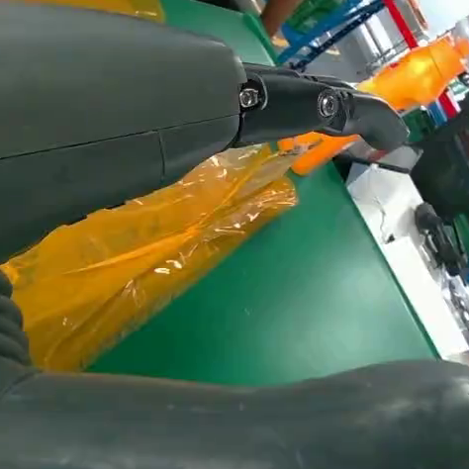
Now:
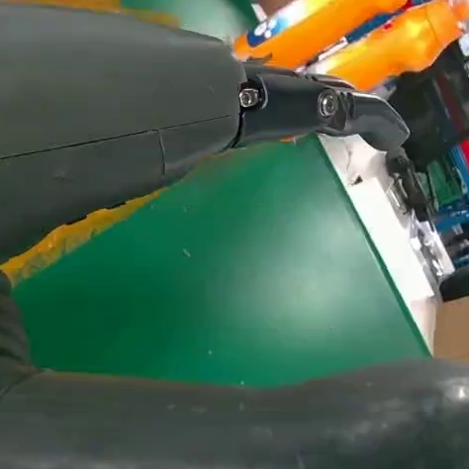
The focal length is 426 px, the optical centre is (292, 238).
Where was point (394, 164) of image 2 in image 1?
[423, 221]
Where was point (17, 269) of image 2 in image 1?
[118, 329]
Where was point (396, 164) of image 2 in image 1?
[425, 221]
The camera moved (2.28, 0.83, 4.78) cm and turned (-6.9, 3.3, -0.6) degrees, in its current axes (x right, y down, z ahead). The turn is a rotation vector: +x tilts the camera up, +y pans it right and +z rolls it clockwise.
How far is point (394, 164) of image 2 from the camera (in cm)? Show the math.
Match in image 1: (423, 221)
Lens distortion: small
Without the rotation = (423, 221) rotated by (6.9, -3.3, 0.6) degrees = (398, 171)
Parallax in y = 171 - 164 = 7 px, too small to triangulate
Depth ~ 97.9 cm
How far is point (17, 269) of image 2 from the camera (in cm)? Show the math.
Match in image 1: (118, 329)
Lens distortion: small
Without the rotation = (118, 329) rotated by (6.9, -3.3, 0.6) degrees = (91, 276)
Parallax in x = 91 - 17 = 74 px
Pixels from centre = 91 - 292 = -201 px
Depth = (focal length * move right - pixels from centre * move ahead) / parallax = (426 * 2.28 - (-201) * 4.78) / 74 = (971.28 - (-960.78)) / 74 = 1932.06 / 74 = 26.1 cm
